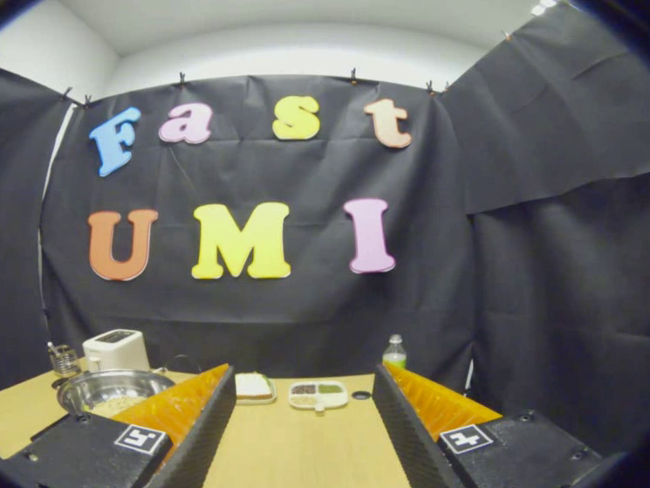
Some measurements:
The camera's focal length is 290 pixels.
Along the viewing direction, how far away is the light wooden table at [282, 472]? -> 33.1 centimetres.
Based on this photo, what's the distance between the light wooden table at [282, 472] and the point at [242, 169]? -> 108.0 centimetres.
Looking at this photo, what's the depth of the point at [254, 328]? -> 90.4 centimetres.
